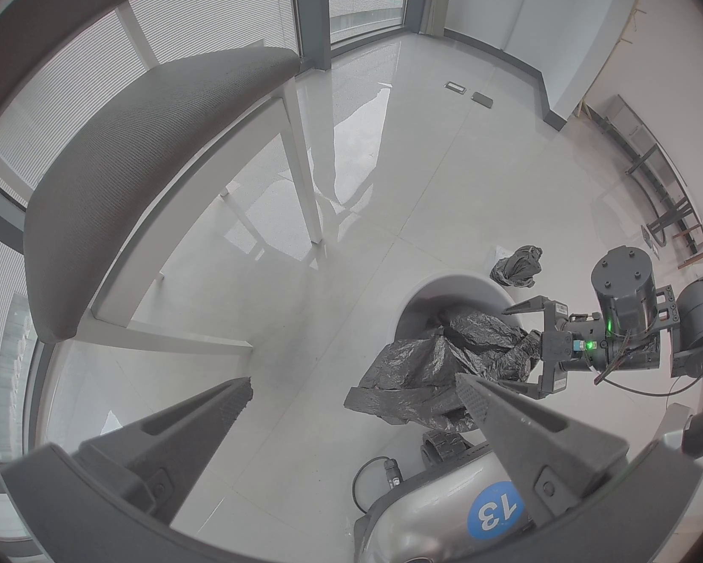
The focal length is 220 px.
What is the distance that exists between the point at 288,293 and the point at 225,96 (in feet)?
1.458

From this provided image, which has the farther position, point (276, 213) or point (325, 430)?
point (276, 213)

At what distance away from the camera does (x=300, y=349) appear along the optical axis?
495mm

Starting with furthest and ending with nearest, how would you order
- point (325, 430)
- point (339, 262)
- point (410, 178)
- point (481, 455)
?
point (410, 178), point (339, 262), point (325, 430), point (481, 455)

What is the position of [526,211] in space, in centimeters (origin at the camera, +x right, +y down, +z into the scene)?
(64.1, -24.8, 65.0)

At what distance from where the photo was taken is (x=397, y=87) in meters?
0.863

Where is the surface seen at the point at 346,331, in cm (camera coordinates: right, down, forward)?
(-1.1, 11.9, 51.2)

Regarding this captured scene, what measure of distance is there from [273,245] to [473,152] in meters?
0.826

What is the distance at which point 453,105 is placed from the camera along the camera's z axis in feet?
2.751

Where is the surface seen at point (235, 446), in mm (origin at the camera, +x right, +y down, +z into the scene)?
(-273, 398, 414)

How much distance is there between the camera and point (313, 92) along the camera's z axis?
0.826 m

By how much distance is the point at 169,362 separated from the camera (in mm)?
461

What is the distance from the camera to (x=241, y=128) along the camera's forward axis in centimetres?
18.4

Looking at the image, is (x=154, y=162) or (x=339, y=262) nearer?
(x=154, y=162)

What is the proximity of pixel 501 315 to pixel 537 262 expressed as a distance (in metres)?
0.217

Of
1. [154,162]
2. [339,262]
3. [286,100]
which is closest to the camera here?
[154,162]

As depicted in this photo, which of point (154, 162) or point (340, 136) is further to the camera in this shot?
point (340, 136)

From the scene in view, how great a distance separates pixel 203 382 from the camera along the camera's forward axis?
455 millimetres

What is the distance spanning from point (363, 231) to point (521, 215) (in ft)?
1.893

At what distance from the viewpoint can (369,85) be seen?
860mm

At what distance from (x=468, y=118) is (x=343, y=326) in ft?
3.559

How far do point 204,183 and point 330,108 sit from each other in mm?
874

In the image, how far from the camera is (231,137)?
0.588 feet
